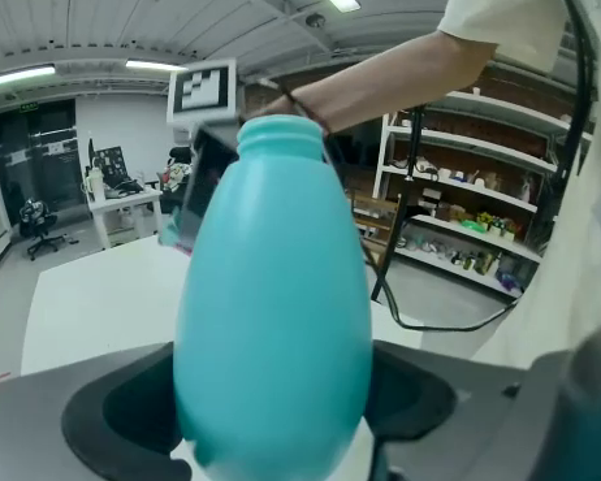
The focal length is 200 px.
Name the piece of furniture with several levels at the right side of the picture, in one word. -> Shelf
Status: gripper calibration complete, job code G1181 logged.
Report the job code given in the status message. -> G1181
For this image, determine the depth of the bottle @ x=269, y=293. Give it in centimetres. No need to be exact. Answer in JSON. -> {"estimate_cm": 5}
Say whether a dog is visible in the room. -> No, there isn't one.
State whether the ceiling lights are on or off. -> They are on.
